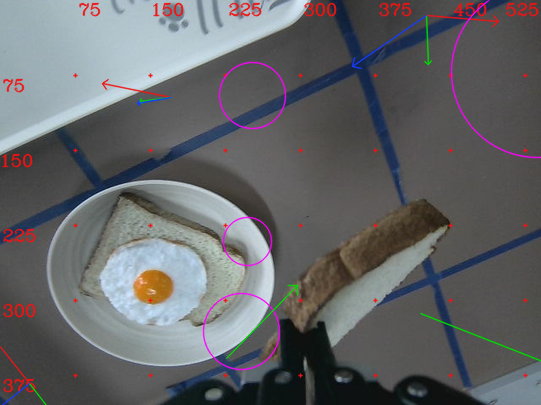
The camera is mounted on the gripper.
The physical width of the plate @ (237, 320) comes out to 19.7 cm.
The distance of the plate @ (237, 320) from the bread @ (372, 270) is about 27.5 cm.
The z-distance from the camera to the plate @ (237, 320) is 39.5 cm.
